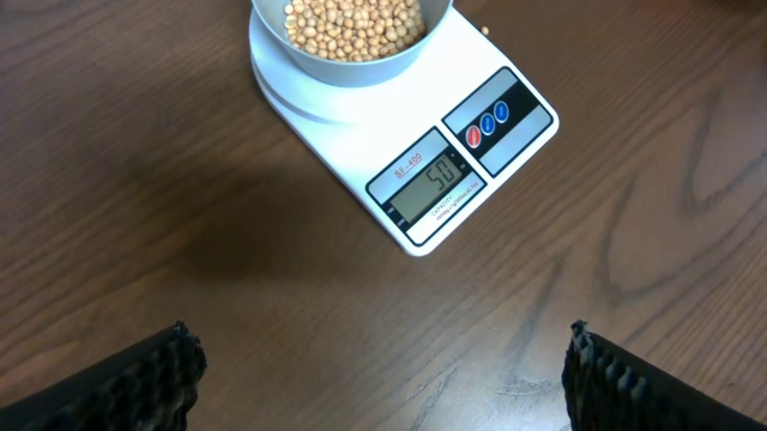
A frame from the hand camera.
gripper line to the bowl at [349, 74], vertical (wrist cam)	Up: 2 inches.
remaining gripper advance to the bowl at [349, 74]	7 inches.
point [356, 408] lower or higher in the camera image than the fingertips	Lower.
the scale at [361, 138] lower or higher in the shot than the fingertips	Higher.
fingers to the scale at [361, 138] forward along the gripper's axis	7 inches.
